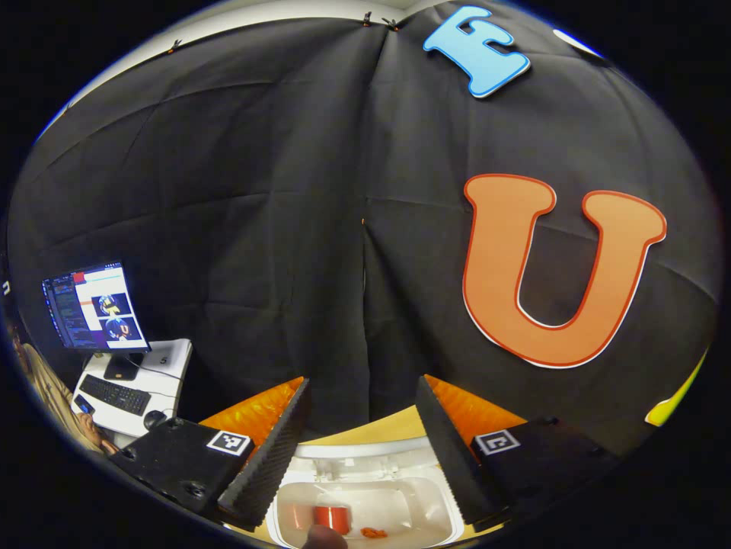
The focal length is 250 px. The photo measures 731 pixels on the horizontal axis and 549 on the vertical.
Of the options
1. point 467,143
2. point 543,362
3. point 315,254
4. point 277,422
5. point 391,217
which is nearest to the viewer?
point 277,422

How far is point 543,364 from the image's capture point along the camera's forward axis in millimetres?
258

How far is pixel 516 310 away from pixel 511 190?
19.5cm

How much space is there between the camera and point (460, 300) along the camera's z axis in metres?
0.39

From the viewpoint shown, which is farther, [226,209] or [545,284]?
[226,209]

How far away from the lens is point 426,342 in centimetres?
47.8

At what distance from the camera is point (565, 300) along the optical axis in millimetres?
235

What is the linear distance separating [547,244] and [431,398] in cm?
27.2

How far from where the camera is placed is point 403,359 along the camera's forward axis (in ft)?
1.84

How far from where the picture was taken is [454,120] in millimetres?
328

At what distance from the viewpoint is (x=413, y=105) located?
38.2 cm

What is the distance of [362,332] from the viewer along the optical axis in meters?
0.67

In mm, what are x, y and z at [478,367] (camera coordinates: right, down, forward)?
(198, 183, 366)

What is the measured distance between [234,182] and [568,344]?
2.380 feet

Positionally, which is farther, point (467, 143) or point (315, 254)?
point (315, 254)

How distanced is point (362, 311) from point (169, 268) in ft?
1.90

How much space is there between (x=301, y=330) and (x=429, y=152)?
0.60m

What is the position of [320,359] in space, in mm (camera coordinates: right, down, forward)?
(-138, 296, 700)

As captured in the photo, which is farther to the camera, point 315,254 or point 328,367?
point 328,367

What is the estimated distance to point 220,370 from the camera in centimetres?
70.2

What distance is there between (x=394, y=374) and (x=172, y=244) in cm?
72.8

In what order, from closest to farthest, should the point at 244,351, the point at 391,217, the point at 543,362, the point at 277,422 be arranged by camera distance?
the point at 277,422
the point at 543,362
the point at 391,217
the point at 244,351

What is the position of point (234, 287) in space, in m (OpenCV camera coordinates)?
(-0.352, 0.036, 0.591)
